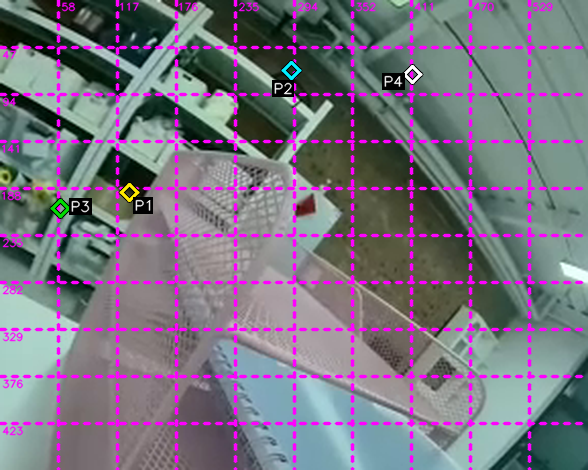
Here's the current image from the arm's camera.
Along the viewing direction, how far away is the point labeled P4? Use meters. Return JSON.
{"answer_m": 2.58}

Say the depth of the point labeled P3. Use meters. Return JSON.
{"answer_m": 1.72}

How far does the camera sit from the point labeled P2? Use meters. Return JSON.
{"answer_m": 2.64}

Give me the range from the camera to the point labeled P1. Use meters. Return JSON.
{"answer_m": 1.97}

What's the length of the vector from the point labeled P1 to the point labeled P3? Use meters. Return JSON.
{"answer_m": 0.45}

